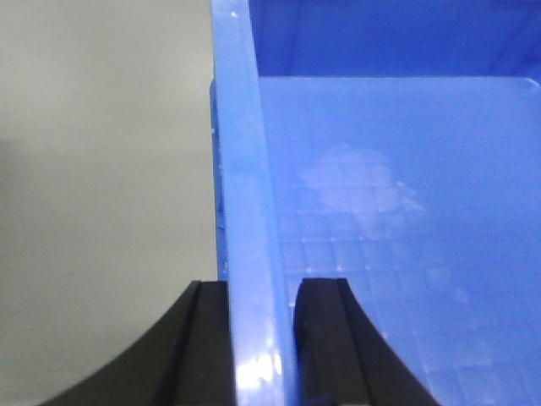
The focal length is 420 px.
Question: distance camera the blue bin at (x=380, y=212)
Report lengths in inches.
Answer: 12.3

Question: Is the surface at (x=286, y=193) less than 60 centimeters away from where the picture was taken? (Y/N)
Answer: Y.

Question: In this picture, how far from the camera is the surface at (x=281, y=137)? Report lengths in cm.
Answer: 34.0

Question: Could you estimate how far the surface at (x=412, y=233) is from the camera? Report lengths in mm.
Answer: 304

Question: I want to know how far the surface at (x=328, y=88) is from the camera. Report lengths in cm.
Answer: 35.8

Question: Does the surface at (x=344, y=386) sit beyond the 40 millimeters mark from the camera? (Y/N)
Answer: Y.

